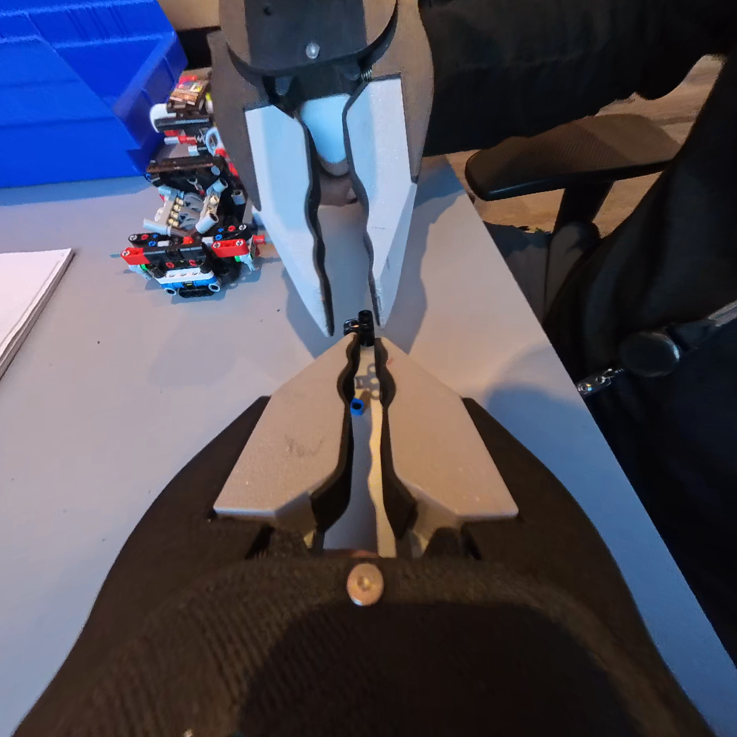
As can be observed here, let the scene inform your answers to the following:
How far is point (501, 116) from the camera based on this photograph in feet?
0.819

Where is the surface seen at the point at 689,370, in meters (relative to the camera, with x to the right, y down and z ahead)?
(0.191, 0.001, 0.184)

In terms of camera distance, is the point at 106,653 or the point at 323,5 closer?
the point at 106,653

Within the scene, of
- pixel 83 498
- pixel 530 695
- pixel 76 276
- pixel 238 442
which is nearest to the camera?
pixel 530 695

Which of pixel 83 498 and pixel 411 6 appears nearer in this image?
pixel 411 6

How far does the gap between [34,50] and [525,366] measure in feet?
1.323

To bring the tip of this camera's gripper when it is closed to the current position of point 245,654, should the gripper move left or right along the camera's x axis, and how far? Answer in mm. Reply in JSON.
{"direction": "left", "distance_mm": 17}

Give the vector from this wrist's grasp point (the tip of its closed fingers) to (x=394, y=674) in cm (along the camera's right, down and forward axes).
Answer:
(0.4, 5.6, -11.1)

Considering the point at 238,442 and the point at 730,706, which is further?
the point at 730,706

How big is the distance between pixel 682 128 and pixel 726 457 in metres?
2.191

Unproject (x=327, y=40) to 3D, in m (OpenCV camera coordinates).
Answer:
(-0.017, -0.132, 0.124)

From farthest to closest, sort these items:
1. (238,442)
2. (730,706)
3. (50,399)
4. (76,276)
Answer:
(76,276) > (50,399) > (730,706) > (238,442)

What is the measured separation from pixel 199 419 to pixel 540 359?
20.8cm

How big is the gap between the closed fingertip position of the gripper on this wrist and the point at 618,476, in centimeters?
14.4

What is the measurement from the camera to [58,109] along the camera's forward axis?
254 mm

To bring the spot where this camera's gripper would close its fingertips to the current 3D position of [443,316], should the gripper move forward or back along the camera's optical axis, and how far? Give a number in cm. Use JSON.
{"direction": "forward", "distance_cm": 5.7}

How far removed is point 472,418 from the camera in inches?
3.45

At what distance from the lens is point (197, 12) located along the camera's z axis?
389 mm

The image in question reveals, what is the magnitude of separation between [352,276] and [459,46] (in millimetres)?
169

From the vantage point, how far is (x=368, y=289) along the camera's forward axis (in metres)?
0.224

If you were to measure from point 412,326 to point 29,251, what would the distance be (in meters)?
0.332

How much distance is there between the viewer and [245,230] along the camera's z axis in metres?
0.219

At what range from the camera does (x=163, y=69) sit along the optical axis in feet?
1.079

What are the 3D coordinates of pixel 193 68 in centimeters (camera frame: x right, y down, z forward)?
(-25.4, -43.5, 44.9)

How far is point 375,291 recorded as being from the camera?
0.467 ft

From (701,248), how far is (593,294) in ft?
0.217

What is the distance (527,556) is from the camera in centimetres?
5.7
